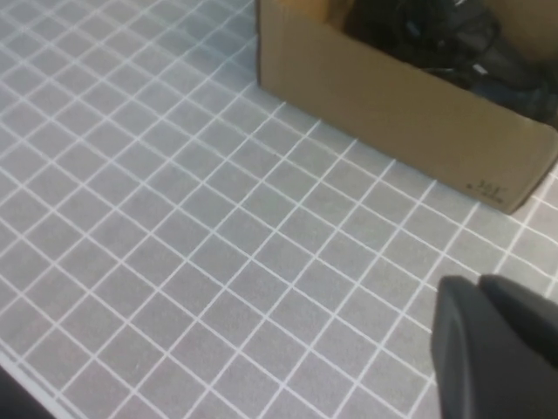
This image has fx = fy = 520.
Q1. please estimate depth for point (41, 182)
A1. 21.8 inches

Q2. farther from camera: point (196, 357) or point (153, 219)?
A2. Point (153, 219)

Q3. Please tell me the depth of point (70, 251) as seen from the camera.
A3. 20.1 inches

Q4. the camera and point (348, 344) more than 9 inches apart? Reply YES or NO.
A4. YES

